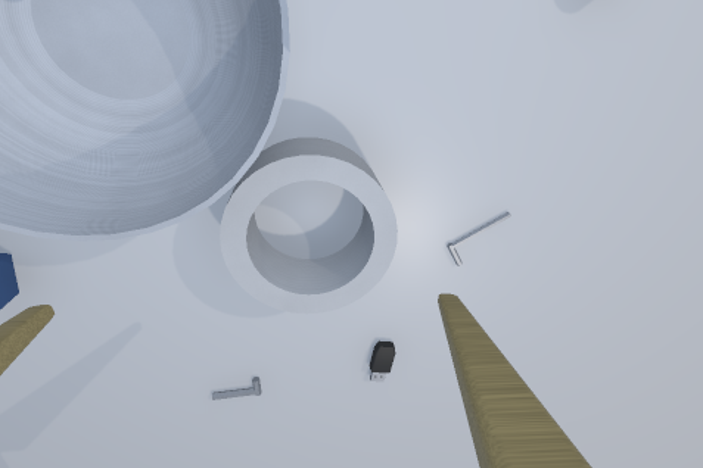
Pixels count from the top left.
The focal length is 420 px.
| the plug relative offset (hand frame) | 4.7 centimetres right, 18.4 centimetres down, 15.9 centimetres forward |
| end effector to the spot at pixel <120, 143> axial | 14.5 centimetres |
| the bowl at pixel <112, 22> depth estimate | 22.6 centimetres |
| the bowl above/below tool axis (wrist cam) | 6.9 centimetres up |
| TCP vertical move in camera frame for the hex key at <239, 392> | Down |
